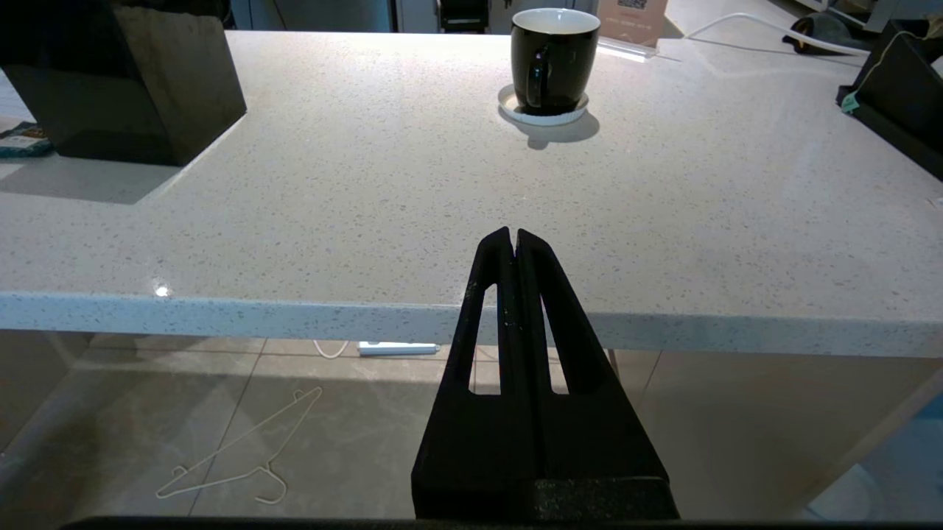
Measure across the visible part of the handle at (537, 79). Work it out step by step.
True size: about 5.7 cm
Endpoints: (534, 106), (541, 48)
Size in the image = sqrt((541 - 534)^2 + (106 - 48)^2) = 58 px
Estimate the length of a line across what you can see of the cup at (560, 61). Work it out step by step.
True size: about 8.3 cm
Endpoints: (512, 61), (592, 61)
Size in the image = 592 - 512 = 80 px
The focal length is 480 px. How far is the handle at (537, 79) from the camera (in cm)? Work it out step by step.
Depth = focal length * true size / size in the image = 480 * 5.7 / 58 = 47.2 cm
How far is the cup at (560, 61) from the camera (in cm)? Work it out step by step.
Depth = focal length * true size / size in the image = 480 * 8.3 / 80 = 49.8 cm
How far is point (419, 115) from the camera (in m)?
0.544
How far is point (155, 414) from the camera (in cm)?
120.4
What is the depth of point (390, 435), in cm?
116.7
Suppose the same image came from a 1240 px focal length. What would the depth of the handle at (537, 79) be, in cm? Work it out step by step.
Depth = focal length * true size / size in the image = 1240 * 5.7 / 58 = 121.9 cm
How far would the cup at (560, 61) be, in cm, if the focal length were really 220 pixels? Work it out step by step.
Depth = focal length * true size / size in the image = 220 * 8.3 / 80 = 22.8 cm
